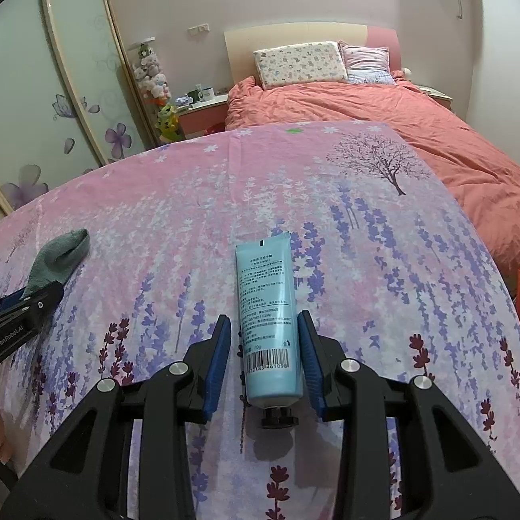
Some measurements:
**Question:** In the real world, how wide is the blue tube? No need to be exact.
**Answer:** 3 centimetres

**Question:** Depth estimate for the blue tube, please. No need to be exact.
**Answer:** 11 centimetres

